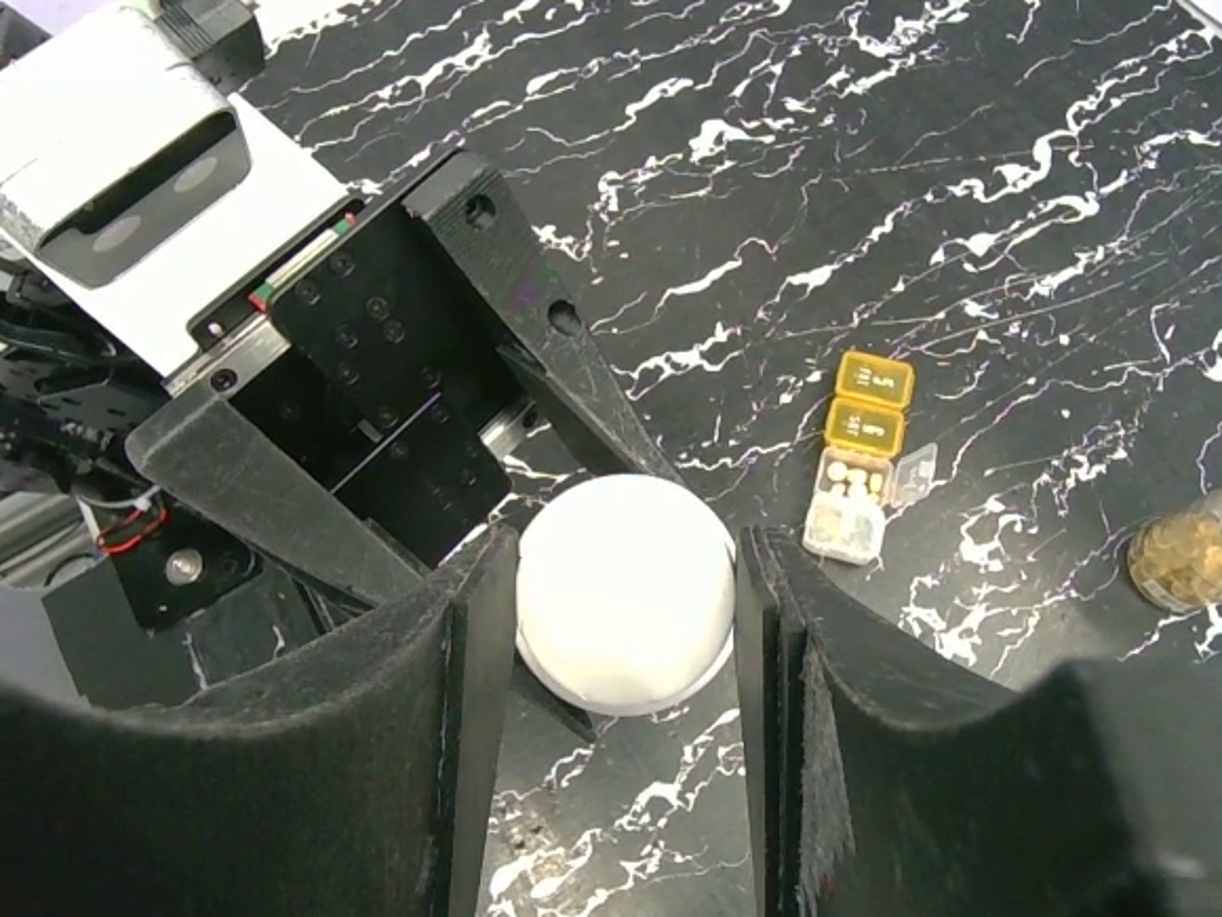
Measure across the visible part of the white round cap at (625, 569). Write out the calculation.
Actual size ≈ 4.2 cm
Opposite edges: (625, 475), (625, 715)
Size in the image = 715 - 475 = 240 px
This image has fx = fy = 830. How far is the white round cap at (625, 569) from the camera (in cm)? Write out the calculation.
Depth = focal length × actual size / size in the image = 830 × 4.2 / 240 = 14.5 cm
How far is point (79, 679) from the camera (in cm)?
44.0
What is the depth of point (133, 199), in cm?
14.8
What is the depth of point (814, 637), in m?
0.09
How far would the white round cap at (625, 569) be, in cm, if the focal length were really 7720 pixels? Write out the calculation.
Depth = focal length × actual size / size in the image = 7720 × 4.2 / 240 = 135.1 cm
